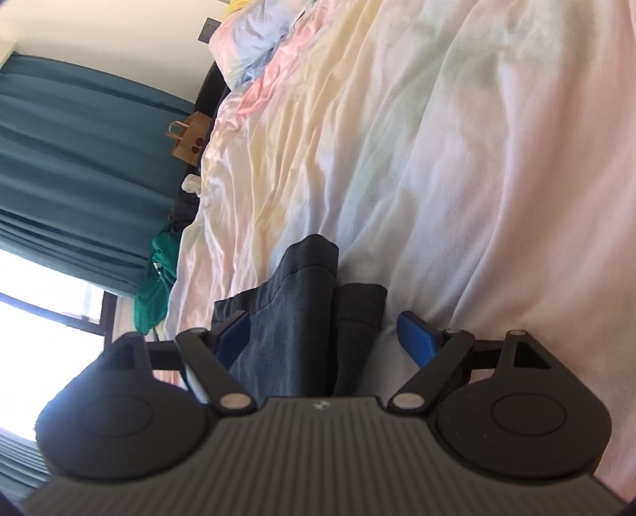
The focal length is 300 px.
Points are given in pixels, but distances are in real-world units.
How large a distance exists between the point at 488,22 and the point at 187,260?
58.7 cm

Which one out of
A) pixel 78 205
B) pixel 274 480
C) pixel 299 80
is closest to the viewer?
pixel 274 480

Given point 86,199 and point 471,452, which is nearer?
point 471,452

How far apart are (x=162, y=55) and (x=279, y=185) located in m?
1.587

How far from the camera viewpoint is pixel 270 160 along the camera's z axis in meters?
0.389

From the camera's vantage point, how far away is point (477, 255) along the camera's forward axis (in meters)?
0.119

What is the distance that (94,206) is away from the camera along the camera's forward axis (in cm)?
128.3

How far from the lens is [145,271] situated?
1418mm

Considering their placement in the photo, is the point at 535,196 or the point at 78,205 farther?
the point at 78,205

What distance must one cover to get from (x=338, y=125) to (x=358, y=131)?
2.9 cm

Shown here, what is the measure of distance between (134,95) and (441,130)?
2.042m

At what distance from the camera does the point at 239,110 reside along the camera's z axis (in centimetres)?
58.7

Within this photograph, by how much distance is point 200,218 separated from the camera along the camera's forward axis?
1.904ft

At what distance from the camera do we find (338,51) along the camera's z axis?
293 mm

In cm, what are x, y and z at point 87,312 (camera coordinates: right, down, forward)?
(-150.4, 40.8, 140.8)

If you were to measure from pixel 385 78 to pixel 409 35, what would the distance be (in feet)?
0.151

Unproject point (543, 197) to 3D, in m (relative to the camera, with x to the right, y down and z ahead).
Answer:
(0.088, -0.020, 0.093)

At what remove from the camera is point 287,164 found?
336 mm

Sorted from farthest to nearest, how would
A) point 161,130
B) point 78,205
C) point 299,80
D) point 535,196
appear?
point 161,130 > point 78,205 > point 299,80 > point 535,196

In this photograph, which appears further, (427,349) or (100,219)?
(100,219)

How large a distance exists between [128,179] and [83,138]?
1.444 feet

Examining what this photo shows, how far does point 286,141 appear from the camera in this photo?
1.126 ft

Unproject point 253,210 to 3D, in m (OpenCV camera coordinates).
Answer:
(-0.091, -0.049, 0.376)
